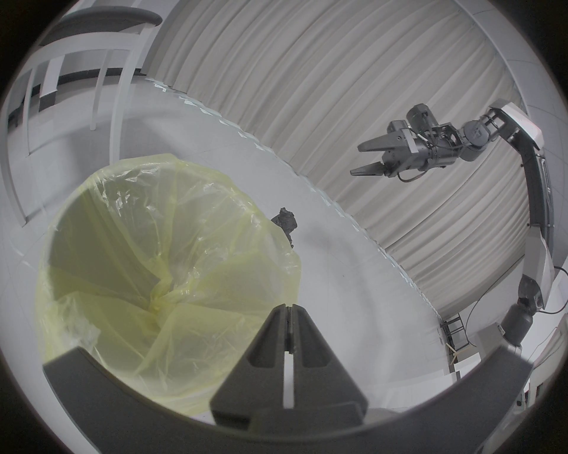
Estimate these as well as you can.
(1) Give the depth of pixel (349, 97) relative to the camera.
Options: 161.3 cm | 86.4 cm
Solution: 86.4 cm
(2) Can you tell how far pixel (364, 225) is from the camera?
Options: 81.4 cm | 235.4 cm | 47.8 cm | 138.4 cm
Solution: 138.4 cm
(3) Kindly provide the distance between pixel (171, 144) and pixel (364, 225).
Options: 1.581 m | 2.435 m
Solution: 1.581 m
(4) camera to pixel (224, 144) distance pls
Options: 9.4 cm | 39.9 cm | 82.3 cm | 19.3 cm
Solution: 82.3 cm
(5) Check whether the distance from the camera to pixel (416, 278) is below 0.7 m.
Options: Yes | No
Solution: No
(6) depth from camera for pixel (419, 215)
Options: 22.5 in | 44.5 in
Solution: 44.5 in
